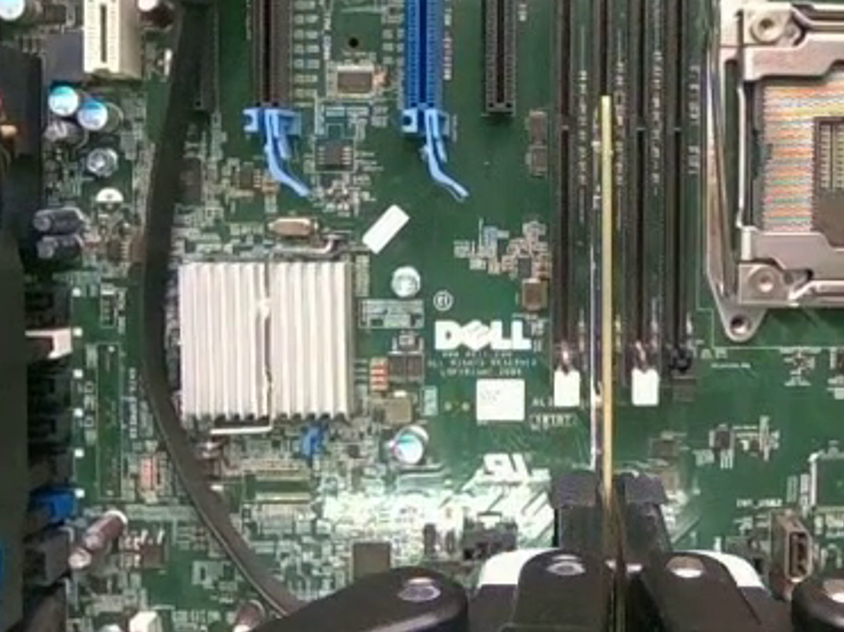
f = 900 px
breadth of the silver heatsink at (263, 325) (centimetres): 4.5
the motherboard at (674, 101) depth value (centimetres): 24.8
dist the silver heatsink at (263, 325) to the motherboard at (674, 101) (centimetres): 12.7
